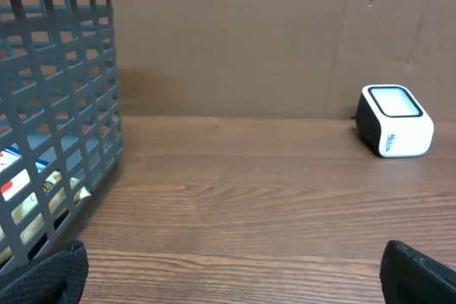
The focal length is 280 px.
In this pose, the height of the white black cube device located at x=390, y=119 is 89 mm.
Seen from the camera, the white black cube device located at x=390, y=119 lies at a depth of 450 mm.
